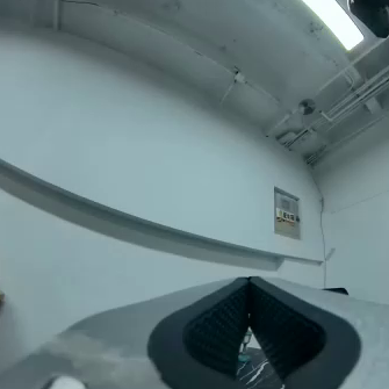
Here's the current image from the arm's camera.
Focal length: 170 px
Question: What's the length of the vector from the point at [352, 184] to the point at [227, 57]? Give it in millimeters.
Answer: about 2151 mm

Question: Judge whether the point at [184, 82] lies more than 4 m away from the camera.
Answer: no

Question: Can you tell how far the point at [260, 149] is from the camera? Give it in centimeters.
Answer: about 192.4 cm

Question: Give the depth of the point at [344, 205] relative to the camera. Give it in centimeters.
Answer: about 162.7 cm

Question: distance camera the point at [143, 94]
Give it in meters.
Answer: about 1.576 m

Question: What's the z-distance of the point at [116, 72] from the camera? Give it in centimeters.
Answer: about 155.8 cm

